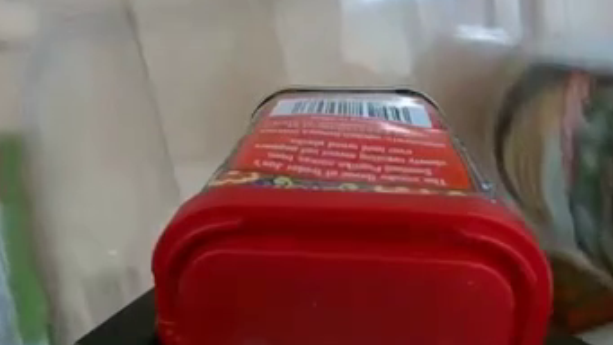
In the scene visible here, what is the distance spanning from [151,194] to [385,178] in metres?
0.14

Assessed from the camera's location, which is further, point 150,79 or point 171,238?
point 150,79

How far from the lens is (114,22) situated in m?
0.18

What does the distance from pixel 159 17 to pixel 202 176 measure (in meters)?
0.05

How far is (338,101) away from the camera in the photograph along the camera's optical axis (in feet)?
0.39

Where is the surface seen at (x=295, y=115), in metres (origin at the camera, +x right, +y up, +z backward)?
(-0.002, 0.010, -0.107)

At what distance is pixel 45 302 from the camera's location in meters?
0.20

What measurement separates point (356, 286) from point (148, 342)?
1.10 inches

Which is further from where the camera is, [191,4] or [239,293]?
[191,4]

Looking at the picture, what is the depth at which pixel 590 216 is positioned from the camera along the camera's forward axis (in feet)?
0.41

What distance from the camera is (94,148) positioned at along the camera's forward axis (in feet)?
0.63

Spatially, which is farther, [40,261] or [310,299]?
[40,261]

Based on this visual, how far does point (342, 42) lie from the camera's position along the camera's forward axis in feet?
0.62

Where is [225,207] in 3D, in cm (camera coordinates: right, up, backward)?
(-1.0, -0.4, -6.8)

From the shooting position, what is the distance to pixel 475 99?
194 mm

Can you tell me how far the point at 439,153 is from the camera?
9.0 centimetres

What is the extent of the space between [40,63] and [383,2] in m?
0.11
